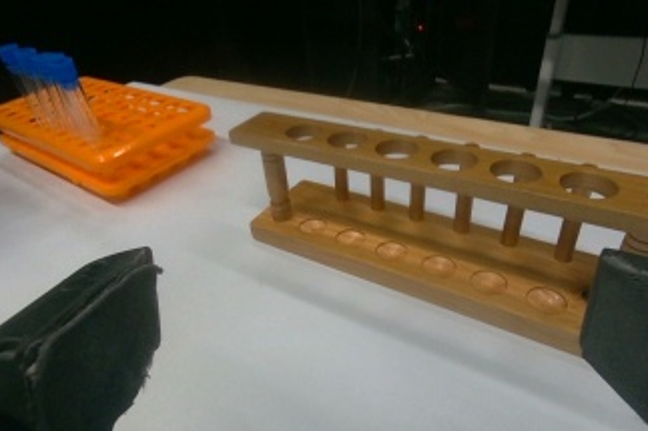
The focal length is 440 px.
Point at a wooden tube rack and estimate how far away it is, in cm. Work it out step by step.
Position in the image: (506, 277)
Edges: (451, 307), (481, 150)
Size in pixels = sqrt((481 - 451)^2 + (307 - 150)^2) = 160 px
Real size ≈ 8.8 cm
Distance = focal length * real size / size in pixels = 440 * 8.8 / 160 = 24.2 cm
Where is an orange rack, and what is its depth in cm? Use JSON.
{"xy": [155, 137], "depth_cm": 37.4}
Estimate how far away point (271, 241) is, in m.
0.310
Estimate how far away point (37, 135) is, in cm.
39.9
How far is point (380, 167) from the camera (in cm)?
22.1
